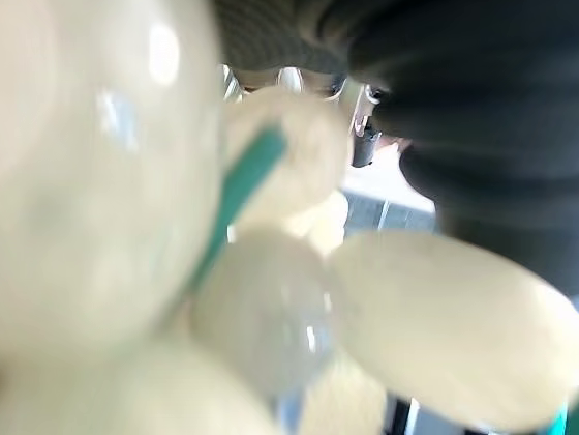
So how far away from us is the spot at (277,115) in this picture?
Around 7.4 cm.

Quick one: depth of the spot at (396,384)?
Around 6.0 cm.

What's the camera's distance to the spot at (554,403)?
Around 4.9 cm.

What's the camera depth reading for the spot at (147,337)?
Around 5.4 cm.

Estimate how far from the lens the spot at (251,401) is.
Around 5.3 cm.

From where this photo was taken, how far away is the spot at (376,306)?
Around 5.9 cm.

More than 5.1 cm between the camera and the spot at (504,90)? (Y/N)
N.

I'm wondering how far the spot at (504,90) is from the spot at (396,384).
Around 5.1 cm.

